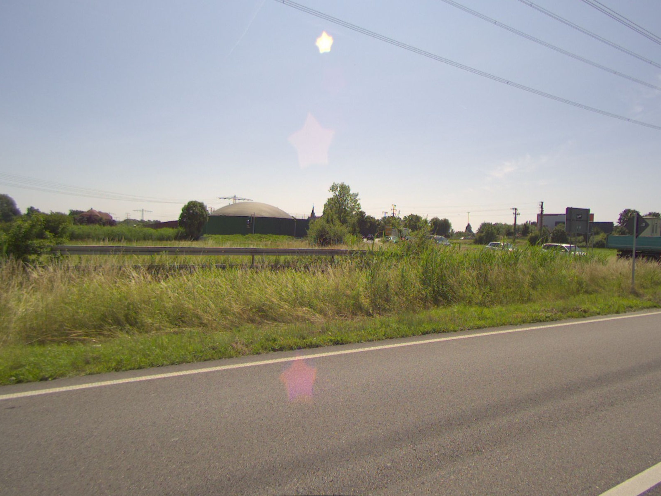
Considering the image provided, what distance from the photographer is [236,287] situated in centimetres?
855

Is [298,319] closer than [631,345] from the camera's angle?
No

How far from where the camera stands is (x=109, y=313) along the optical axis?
6.83 metres

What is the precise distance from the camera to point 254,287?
8840 millimetres

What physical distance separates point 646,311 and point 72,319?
1294cm

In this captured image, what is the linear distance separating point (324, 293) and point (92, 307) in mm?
4867

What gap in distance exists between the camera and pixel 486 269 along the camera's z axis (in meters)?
12.5

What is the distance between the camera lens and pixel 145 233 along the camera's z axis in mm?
72215

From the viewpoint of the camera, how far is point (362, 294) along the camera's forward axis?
34.0 feet

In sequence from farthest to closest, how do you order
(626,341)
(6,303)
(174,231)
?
(174,231)
(626,341)
(6,303)

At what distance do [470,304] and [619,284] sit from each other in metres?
6.72

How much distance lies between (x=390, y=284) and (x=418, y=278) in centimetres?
103

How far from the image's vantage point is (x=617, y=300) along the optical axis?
11723 millimetres

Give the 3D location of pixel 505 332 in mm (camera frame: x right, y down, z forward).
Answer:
(3228, 1497, 7573)

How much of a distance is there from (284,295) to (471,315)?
407 centimetres

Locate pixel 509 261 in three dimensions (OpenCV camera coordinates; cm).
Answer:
(583, 42, 1338)

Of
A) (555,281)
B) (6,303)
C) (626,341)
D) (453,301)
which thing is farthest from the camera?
(555,281)

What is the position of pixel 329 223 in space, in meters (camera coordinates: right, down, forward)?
(-0.23, -3.04, 53.54)

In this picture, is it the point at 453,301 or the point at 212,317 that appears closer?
the point at 212,317

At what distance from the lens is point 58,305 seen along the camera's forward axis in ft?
21.1

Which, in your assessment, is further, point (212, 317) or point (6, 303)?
point (212, 317)

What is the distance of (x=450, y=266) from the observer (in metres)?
12.3

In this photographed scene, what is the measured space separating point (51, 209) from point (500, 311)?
77220 mm
